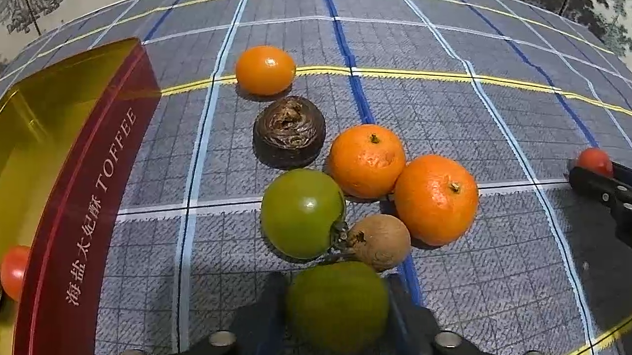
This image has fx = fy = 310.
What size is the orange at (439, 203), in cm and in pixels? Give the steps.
Physical size ≈ 3.8 cm
Opposite edges: (410, 161), (462, 234)
Size in pixels = √((462 - 410)² + (234 - 161)²) = 90 px
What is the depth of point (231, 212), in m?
0.146
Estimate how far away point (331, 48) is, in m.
0.233
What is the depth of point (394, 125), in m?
0.183
